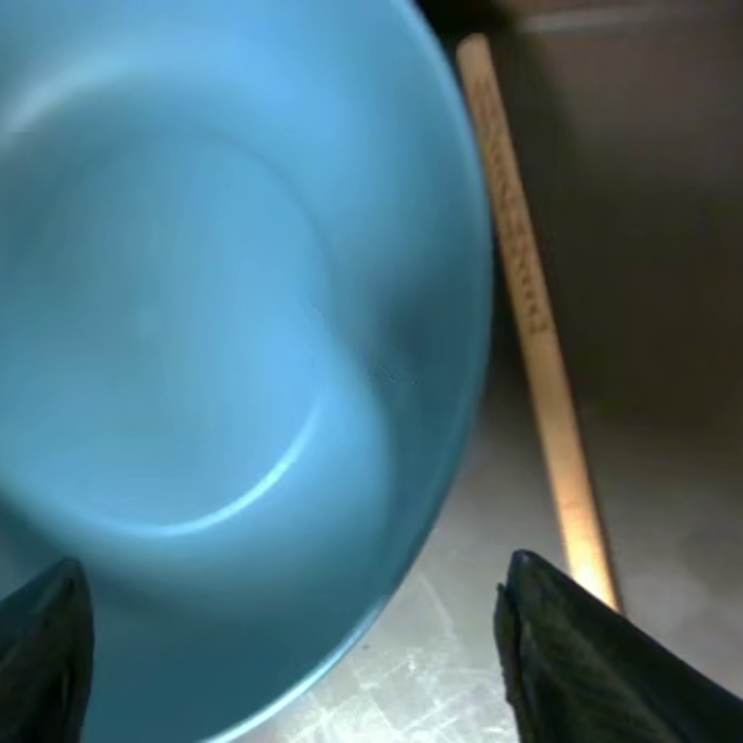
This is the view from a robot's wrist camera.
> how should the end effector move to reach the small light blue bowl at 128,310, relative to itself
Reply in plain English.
4.7 centimeters to the left, 0.4 centimeters up and 11.6 centimeters forward from the fingertips.
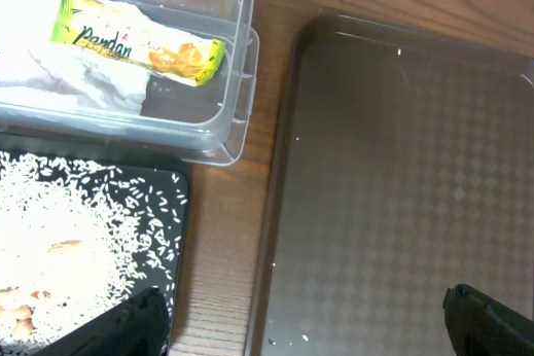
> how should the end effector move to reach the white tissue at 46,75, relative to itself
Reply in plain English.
20.9 centimeters to the left, 3.4 centimeters up and 20.9 centimeters forward from the fingertips.
